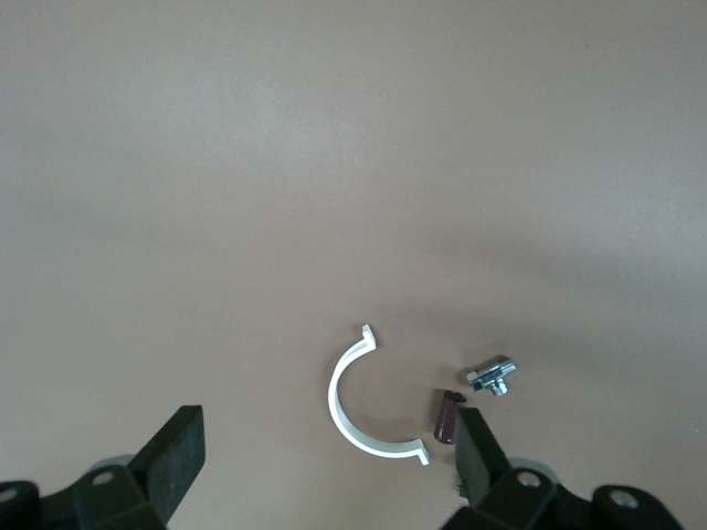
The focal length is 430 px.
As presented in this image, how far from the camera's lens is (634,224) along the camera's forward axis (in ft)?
1.63

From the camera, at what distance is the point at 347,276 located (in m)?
0.54

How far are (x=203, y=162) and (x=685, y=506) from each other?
76.4 cm

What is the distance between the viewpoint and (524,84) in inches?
18.95

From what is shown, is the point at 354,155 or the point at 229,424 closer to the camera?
the point at 354,155

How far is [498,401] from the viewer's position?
0.56 m

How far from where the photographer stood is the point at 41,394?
24.52 inches

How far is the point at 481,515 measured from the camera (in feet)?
0.29

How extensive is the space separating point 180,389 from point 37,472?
0.931 ft

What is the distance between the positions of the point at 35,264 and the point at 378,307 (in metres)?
0.47

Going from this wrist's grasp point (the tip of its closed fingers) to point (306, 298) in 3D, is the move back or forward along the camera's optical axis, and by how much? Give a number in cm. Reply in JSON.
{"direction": "forward", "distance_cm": 39.1}

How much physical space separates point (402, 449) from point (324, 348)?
0.17m

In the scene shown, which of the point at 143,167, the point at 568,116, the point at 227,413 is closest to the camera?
the point at 568,116

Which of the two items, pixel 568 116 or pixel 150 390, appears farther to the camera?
pixel 150 390

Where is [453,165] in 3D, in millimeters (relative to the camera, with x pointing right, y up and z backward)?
(114, 124, -506)

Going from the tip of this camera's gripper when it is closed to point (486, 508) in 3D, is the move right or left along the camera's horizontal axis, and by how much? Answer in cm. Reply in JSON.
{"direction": "right", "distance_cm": 3.9}

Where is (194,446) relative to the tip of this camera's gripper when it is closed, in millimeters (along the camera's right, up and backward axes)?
(-45, 1, 18)

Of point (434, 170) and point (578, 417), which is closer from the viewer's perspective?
point (434, 170)

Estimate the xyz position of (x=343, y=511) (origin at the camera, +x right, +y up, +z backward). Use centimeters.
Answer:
(-2.0, -34.7, -60.9)

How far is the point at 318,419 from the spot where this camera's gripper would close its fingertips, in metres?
0.45

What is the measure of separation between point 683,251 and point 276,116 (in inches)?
19.96

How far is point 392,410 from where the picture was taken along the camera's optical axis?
1.878 ft

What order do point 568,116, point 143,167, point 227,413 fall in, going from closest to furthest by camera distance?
point 568,116
point 143,167
point 227,413

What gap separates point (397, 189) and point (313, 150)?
112 mm

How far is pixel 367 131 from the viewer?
50.8cm

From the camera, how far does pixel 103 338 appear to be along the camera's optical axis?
1.954 ft

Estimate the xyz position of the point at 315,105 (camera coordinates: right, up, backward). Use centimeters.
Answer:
(-4.9, 19.6, -50.8)
